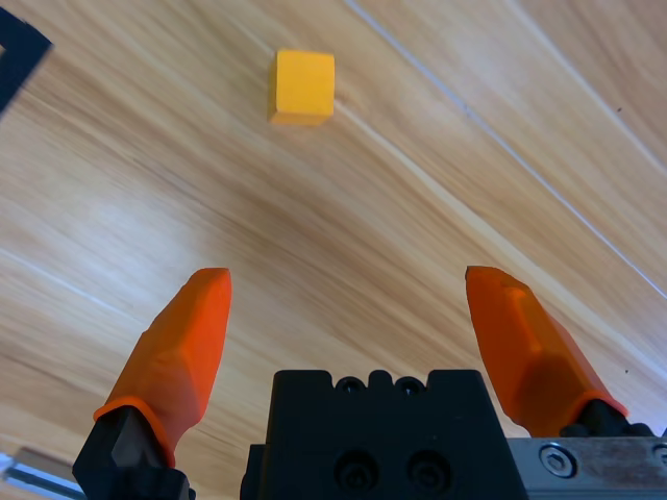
- Estimate the distance from the camera to pixel (447,295).
- ~363mm
- Check if pixel (541,67) is closer to camera than pixel (20,300). Reply YES or NO.
- NO
- Compute the depth of pixel (347,127) in camera coordinates.
- ~318mm
- Estimate depth: pixel (646,396).
- ~455mm
